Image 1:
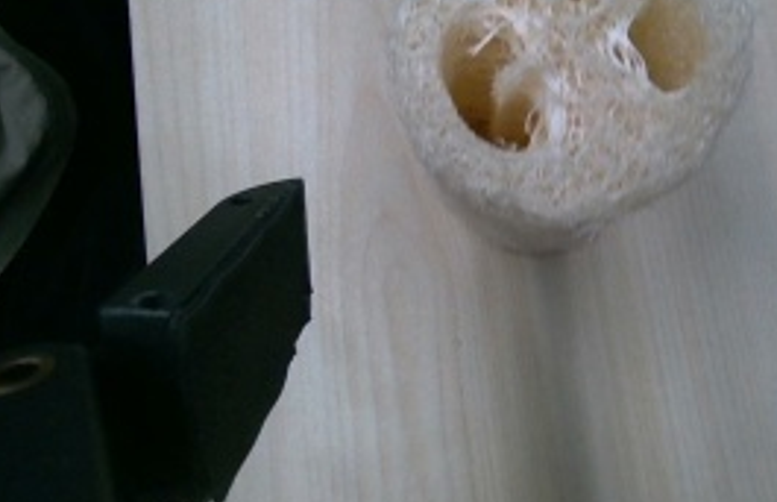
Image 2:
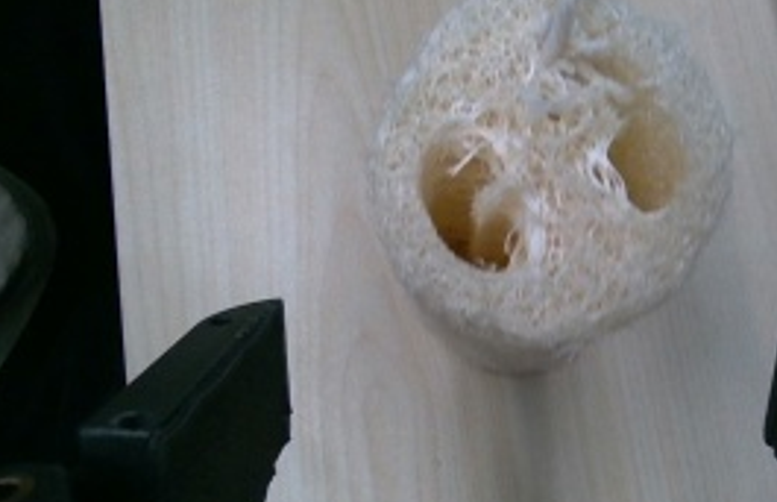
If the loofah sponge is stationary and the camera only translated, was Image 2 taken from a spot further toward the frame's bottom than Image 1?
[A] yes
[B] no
[B]
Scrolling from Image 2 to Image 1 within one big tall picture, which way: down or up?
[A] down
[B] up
[A]
